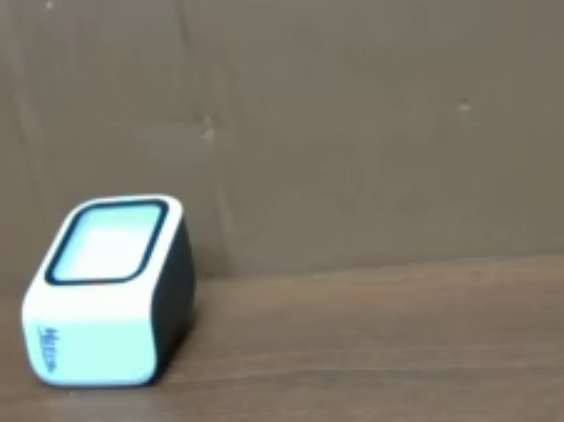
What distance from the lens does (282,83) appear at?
0.606 meters

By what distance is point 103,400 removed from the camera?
502 mm

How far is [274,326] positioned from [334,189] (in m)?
0.123

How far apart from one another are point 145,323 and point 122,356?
0.091ft

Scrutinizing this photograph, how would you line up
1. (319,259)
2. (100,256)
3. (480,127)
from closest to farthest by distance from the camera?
(100,256) < (480,127) < (319,259)

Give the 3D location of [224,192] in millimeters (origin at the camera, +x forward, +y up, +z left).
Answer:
(641, 13, 44)

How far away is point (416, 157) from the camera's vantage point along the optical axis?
1.983ft

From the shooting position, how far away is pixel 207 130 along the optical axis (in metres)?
0.627

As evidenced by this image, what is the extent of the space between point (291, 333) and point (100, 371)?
12.9 cm

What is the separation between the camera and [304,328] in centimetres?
55.2

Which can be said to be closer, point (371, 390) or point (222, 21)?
point (371, 390)

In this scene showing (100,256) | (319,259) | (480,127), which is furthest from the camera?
(319,259)

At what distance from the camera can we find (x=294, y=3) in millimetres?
587

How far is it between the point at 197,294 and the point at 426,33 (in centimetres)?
26.0

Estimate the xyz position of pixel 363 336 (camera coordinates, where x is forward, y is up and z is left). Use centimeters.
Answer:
(52.7, -8.4, -5.5)

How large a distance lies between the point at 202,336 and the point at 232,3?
238 millimetres

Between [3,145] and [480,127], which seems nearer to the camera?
[480,127]

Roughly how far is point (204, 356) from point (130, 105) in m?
0.209

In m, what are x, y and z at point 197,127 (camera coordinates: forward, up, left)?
(0.628, 0.062, 0.063)

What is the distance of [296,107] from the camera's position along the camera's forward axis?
23.98 inches

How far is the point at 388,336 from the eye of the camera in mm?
522

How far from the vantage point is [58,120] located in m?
0.646

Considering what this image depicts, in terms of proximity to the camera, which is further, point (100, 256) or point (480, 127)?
point (480, 127)
